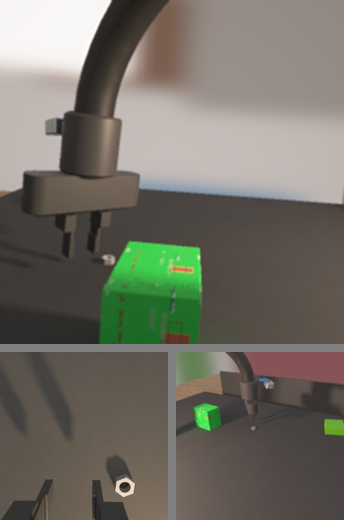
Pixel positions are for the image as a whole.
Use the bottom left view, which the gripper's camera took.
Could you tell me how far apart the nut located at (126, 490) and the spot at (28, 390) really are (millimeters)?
126
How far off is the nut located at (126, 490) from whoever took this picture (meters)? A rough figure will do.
0.18
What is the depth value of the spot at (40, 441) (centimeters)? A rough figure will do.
18
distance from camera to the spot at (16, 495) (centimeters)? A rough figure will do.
19
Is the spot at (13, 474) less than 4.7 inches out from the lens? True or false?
False
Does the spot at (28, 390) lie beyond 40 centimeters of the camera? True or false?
False
